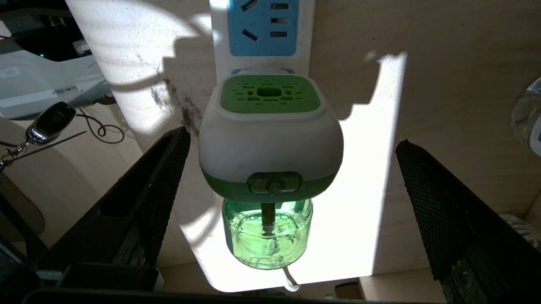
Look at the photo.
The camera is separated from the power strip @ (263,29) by 14.4 centimetres.
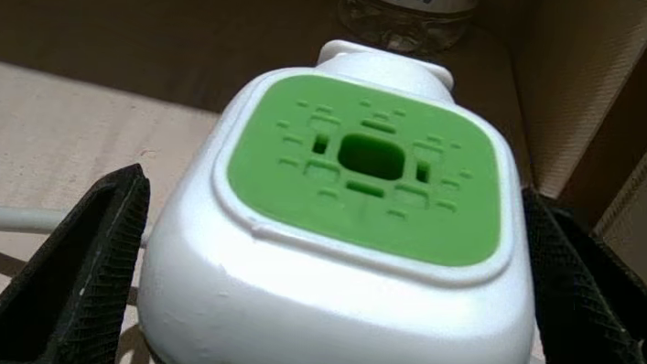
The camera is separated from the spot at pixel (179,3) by 29.4 centimetres.
